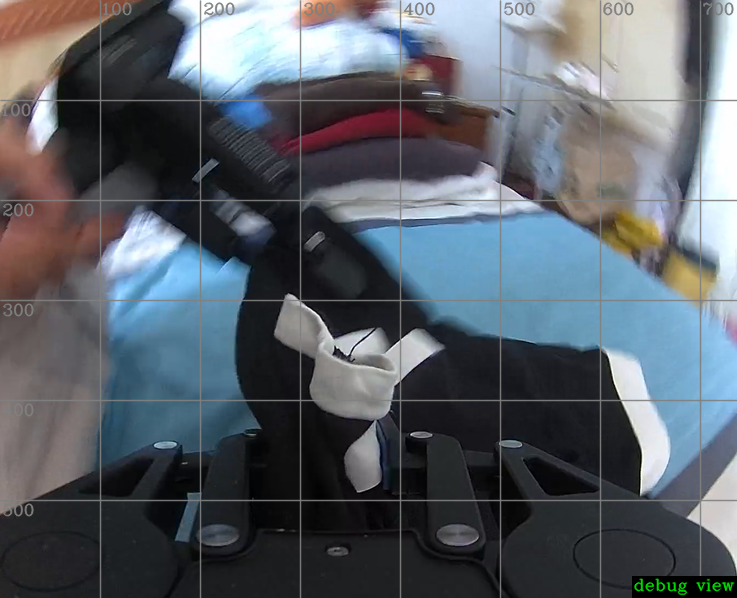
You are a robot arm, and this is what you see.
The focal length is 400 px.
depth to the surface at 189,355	31.7 centimeters
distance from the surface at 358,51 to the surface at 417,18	65.1 centimeters
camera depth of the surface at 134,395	27.3 centimeters
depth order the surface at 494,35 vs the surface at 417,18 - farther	the surface at 494,35
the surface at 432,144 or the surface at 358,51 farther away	the surface at 358,51
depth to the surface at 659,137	138.3 centimeters
